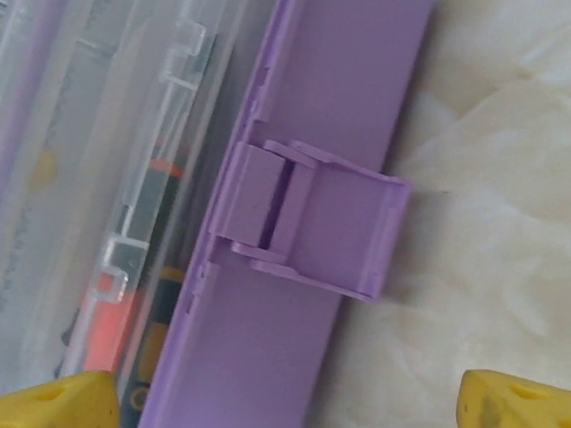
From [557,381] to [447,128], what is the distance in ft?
0.342

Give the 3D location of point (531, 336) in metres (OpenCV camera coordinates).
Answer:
(0.079, 0.039, 0.146)

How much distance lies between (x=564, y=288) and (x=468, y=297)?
1.27 inches

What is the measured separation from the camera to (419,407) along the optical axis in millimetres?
168

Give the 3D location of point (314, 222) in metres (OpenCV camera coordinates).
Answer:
(0.010, 0.003, 0.166)

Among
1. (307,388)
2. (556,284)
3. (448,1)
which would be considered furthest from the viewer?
(448,1)

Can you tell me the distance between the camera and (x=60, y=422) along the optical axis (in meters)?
0.071

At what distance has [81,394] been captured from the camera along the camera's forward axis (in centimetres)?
7.8

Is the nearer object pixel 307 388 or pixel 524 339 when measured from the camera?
pixel 524 339

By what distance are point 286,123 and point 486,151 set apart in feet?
0.258

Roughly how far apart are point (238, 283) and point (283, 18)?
9.1cm

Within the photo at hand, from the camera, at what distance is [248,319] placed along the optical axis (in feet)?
0.540

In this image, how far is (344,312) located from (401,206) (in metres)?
0.062

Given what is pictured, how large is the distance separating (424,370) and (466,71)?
0.403 ft

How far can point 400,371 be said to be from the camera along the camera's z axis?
0.178 metres

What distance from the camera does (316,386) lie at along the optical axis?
0.209 meters

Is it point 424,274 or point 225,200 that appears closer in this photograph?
point 225,200

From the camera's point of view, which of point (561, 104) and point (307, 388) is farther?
point (307, 388)

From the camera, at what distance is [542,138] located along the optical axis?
16.0 cm

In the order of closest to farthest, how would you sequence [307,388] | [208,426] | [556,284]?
[556,284], [208,426], [307,388]

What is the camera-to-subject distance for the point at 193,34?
0.161 m

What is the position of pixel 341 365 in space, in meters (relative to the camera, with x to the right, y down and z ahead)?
(0.024, 0.067, 0.202)

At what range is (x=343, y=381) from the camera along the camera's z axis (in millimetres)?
198
